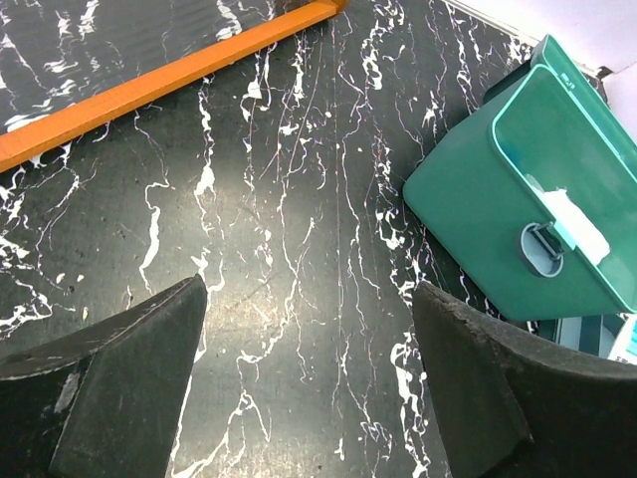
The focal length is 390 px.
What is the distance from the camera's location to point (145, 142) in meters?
0.309

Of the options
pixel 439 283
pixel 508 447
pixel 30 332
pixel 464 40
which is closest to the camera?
pixel 508 447

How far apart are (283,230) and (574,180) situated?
0.339 meters

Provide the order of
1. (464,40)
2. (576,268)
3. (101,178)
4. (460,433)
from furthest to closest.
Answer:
(464,40)
(576,268)
(101,178)
(460,433)

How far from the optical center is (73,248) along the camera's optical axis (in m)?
0.266

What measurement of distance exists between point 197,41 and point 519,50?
20.81 inches

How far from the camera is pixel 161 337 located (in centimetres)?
10.8

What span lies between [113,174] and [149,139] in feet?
0.136

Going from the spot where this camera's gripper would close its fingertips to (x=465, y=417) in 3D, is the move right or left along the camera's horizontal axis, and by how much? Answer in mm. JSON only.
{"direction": "right", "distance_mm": 41}

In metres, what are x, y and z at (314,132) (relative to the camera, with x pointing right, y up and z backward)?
(0.003, 0.108, -0.388)

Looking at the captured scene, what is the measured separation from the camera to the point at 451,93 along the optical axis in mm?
508

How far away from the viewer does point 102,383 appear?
78 mm

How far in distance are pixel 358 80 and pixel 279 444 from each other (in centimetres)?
37.2

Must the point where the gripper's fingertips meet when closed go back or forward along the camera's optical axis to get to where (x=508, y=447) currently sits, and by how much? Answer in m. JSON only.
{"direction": "back", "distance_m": 0.073}

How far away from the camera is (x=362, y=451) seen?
1.046 ft

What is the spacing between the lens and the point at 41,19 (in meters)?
0.298

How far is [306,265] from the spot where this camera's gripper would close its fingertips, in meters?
0.194

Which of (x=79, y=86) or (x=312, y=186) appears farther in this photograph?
(x=312, y=186)

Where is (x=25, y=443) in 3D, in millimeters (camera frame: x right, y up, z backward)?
(-45, -31, -60)

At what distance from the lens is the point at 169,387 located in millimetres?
115

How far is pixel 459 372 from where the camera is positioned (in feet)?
0.334

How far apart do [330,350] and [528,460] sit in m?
0.266

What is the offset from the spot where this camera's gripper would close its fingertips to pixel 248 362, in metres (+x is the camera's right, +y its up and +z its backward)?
(-0.046, -0.074, -0.149)

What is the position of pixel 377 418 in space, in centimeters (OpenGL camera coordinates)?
(5.7, -15.1, -33.3)

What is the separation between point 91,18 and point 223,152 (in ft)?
0.495

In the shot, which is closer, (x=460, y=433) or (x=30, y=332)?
(x=460, y=433)

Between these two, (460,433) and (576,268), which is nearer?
(460,433)
